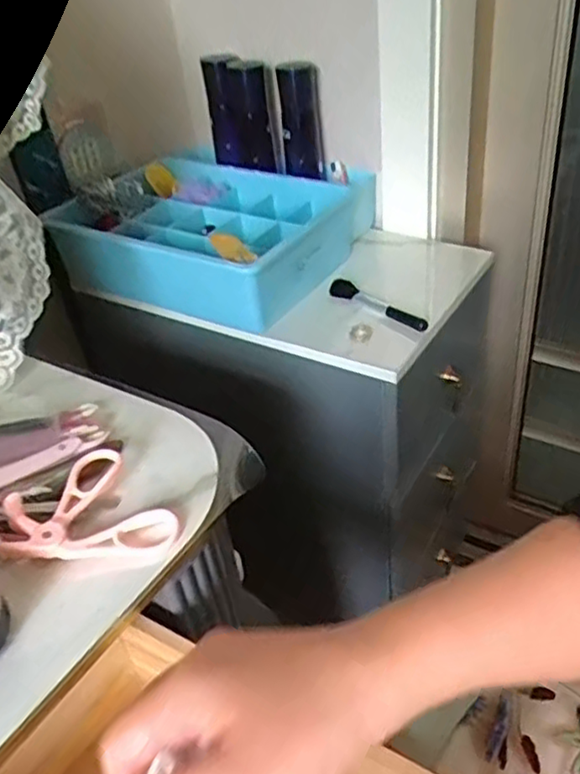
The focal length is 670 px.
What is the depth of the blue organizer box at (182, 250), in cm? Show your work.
Edge pixels: (42, 219), (353, 244)
Physical size parallel to the image plane ≈ 36.0 cm
Size in the image = √((353 − 42)² + (244 − 219)²) = 312 px
Depth = focal length × physical size ÷ size in the image = 670 × 36.0 ÷ 312 = 77.3 cm
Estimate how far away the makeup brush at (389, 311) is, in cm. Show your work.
Edge pixels: (330, 285), (428, 325)
Physical size parallel to the image plane ≈ 10.6 cm
Size in the image = √((428 − 330)² + (325 − 285)²) = 106 px
Depth = focal length × physical size ÷ size in the image = 670 × 10.6 ÷ 106 = 67.0 cm
